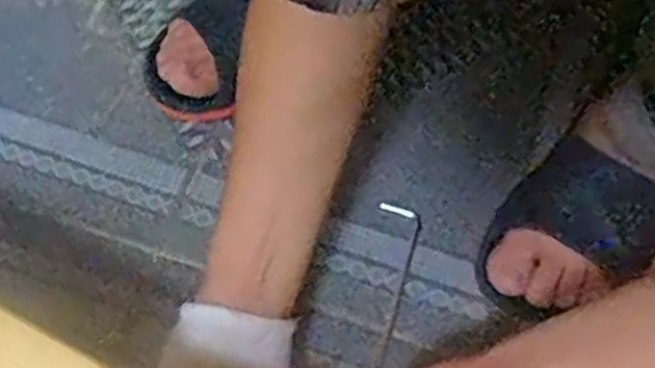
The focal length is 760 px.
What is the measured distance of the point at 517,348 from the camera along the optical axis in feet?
1.337

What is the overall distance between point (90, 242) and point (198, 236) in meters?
0.076

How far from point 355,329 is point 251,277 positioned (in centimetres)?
11.3

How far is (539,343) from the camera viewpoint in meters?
0.405

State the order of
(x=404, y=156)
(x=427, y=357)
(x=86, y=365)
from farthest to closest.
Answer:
(x=404, y=156) → (x=427, y=357) → (x=86, y=365)

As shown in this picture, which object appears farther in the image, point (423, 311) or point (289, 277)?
point (423, 311)

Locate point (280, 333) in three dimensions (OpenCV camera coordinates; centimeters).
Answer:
(-2.8, 8.8, 44.4)

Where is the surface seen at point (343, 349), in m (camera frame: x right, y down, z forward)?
(0.010, 0.111, 0.509)

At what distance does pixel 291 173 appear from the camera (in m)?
0.429

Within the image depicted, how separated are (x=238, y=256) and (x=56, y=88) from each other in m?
0.242

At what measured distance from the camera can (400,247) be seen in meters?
0.548

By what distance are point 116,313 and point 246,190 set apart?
0.146 meters

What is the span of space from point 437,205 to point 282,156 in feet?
0.566

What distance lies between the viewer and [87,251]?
52.2cm

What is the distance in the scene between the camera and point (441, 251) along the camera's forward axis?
1.807ft

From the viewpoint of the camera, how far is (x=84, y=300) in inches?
19.85

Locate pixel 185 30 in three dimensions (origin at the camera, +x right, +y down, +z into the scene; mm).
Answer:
(-105, -114, 559)

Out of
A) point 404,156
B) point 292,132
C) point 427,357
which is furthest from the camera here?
point 404,156

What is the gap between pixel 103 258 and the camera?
52.0 centimetres

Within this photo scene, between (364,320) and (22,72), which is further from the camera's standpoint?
(22,72)

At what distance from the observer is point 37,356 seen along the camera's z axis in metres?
0.339

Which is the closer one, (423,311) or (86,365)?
(86,365)

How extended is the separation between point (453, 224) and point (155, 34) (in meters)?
0.279
